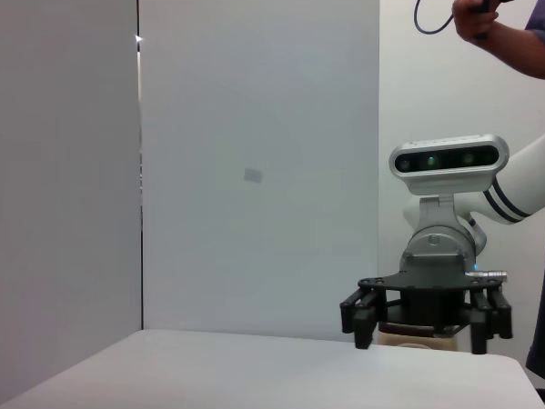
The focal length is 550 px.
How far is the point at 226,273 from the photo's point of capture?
94.4 cm

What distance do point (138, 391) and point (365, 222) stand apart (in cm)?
42.7

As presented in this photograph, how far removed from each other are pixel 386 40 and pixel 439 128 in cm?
34.7

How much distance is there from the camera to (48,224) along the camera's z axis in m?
0.723

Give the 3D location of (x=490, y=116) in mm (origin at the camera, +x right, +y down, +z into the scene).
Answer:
(703, -283, 1809)

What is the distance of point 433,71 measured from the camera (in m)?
1.842

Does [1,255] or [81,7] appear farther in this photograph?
[81,7]

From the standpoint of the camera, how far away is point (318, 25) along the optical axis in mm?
901

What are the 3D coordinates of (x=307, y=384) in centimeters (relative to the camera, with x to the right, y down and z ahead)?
(4.3, 22.8, 70.1)

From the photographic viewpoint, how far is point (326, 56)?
35.43 inches

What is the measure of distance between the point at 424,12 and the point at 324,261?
1.229 m

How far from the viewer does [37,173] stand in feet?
2.306

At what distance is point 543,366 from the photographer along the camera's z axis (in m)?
1.231

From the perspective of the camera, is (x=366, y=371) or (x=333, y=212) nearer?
(x=366, y=371)

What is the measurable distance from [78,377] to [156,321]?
24.8 centimetres

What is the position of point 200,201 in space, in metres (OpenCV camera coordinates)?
(-0.124, -0.005, 0.951)

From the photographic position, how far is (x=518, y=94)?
179.0 centimetres

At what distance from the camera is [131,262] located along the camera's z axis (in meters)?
0.943

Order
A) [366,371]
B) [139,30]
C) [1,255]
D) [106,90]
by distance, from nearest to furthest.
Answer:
[1,255] → [366,371] → [106,90] → [139,30]

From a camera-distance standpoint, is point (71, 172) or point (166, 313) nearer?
point (71, 172)

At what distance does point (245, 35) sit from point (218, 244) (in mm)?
353

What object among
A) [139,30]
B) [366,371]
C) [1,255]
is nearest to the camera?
[1,255]

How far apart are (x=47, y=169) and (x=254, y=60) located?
384 mm
